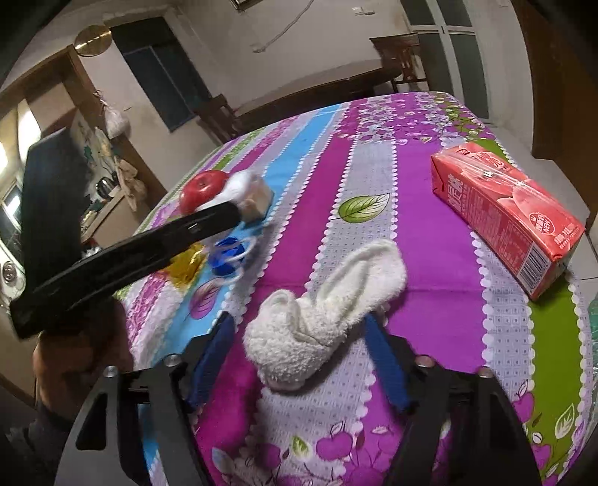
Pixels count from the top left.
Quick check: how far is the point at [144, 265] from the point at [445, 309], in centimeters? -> About 15.4 centimeters, straight-line.
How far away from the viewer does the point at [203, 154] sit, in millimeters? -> Its depth is about 1721 millimeters.
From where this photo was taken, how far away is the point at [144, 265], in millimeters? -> Close to 81 millimeters.
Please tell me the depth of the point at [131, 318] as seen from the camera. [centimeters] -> About 24.1 centimeters from the camera.
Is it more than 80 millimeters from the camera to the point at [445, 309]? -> yes
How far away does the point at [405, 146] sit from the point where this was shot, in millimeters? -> The point at [405, 146] sits about 239 millimeters away.
